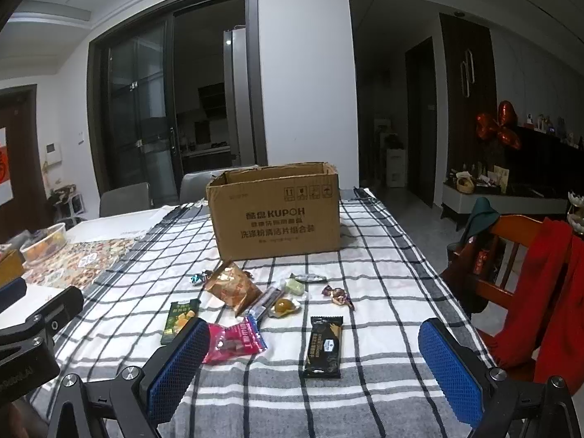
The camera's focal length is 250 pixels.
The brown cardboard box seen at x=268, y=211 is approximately 229 millimeters in width.
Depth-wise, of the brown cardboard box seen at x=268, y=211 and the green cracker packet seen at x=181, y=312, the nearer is the green cracker packet.
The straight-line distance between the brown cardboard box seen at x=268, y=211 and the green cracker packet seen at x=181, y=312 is 222 millimeters.
